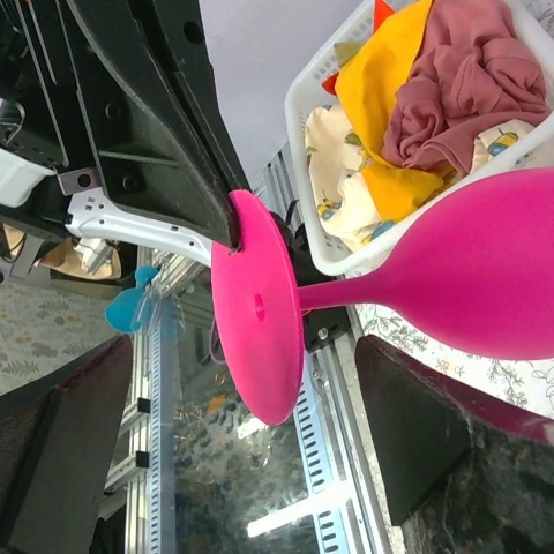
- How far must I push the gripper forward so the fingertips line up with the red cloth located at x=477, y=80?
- 28.5 cm.
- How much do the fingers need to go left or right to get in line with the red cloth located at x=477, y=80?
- 19.1 cm right.
